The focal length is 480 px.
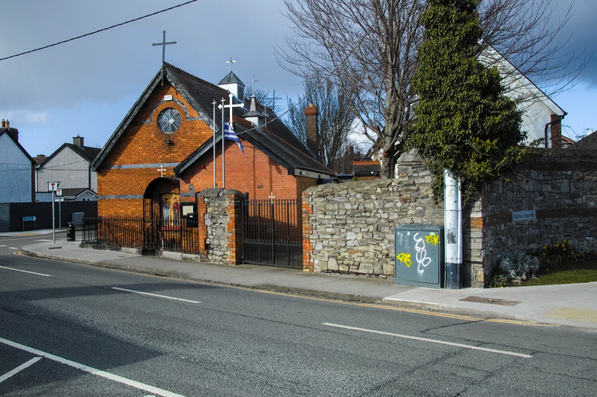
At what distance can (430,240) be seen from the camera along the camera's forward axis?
11734mm

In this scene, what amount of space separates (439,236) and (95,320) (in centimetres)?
775

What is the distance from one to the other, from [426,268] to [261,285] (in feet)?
14.0

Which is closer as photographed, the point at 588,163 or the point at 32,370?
the point at 32,370

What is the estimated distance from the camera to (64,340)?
282 inches

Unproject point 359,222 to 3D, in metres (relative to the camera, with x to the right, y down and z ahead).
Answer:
(1.70, 0.66, 13.54)

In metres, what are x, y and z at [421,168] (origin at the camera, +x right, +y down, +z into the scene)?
(3.16, -0.76, 12.45)

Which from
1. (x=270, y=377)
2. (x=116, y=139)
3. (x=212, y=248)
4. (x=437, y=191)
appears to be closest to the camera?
(x=270, y=377)

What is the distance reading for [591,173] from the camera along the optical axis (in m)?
16.4

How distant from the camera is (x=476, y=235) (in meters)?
11.5

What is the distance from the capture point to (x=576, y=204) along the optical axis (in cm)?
1612

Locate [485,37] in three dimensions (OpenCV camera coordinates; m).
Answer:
(6.01, -5.20, 15.60)

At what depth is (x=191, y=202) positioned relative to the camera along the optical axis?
19.7m

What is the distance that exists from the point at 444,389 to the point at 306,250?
968cm

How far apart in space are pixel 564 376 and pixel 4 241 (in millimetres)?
31155

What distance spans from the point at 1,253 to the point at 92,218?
4.08m

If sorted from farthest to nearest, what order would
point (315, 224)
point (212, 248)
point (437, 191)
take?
point (212, 248) > point (315, 224) > point (437, 191)

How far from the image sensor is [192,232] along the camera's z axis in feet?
64.0

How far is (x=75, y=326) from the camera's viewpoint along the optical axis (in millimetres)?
8018

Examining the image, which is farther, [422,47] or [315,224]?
[315,224]

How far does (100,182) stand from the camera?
25.1 m

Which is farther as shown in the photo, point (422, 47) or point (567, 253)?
point (567, 253)

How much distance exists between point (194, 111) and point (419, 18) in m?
12.5
